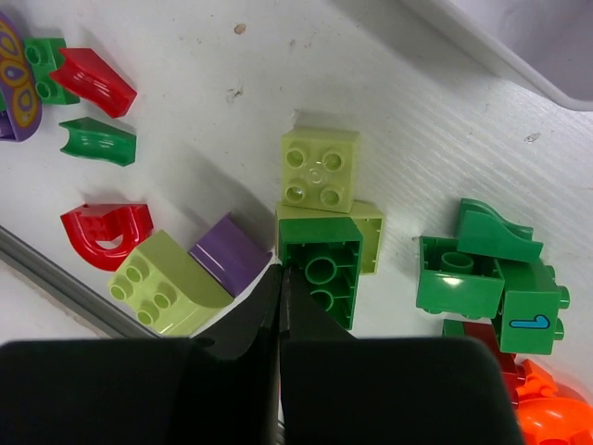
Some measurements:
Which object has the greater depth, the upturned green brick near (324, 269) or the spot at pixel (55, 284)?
the spot at pixel (55, 284)

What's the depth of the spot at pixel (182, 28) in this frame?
16.4 centimeters

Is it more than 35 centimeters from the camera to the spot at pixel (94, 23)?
no

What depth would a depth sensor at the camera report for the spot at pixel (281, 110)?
16.8 centimeters

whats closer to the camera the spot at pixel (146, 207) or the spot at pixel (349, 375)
the spot at pixel (349, 375)

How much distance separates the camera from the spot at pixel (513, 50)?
13.2 centimeters

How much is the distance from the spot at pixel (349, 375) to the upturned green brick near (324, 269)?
11.7 centimeters

